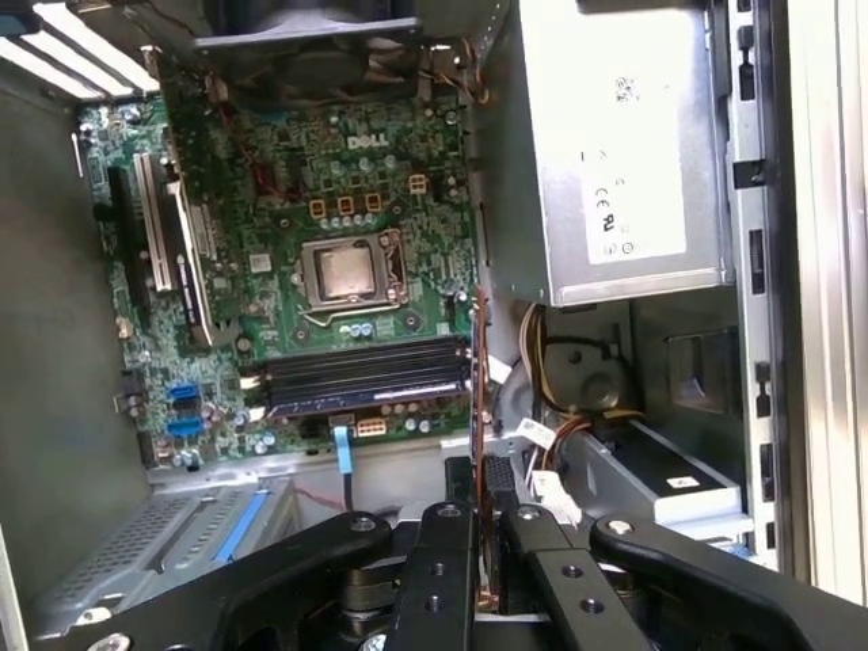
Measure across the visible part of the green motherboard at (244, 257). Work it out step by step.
Physical size ~ 24.4 cm
Edges: (108, 274), (473, 231)
Apparent size = sqrt((473 - 108)**2 + (274 - 231)**2) = 368 px
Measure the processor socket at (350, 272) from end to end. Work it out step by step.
Physical size ~ 6.8 cm
Edges: (301, 279), (403, 266)
Apparent size = sqrt((403 - 301)**2 + (279 - 266)**2) = 103 px
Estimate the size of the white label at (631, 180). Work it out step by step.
Physical size ~ 7.5 cm
Edges: (623, 76), (637, 258)
Apparent size = sqrt((637 - 623)**2 + (258 - 76)**2) = 183 px
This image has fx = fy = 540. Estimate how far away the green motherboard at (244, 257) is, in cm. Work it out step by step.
Distance = focal length * physical size / apparent size = 540 * 24.4 / 368 = 35.8 cm
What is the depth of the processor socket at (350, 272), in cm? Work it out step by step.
Distance = focal length * physical size / apparent size = 540 * 6.8 / 103 = 35.7 cm
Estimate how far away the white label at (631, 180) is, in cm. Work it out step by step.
Distance = focal length * physical size / apparent size = 540 * 7.5 / 183 = 22.1 cm
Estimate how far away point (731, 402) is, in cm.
23.8
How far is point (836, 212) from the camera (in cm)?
21.3
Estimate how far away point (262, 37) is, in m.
0.21
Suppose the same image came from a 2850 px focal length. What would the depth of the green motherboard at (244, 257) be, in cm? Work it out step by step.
Distance = focal length * physical size / apparent size = 2850 * 24.4 / 368 = 189.0 cm
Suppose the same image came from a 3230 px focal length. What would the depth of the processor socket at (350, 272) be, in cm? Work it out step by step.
Distance = focal length * physical size / apparent size = 3230 * 6.8 / 103 = 213.2 cm
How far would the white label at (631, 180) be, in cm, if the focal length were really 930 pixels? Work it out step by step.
Distance = focal length * physical size / apparent size = 930 * 7.5 / 183 = 38.1 cm
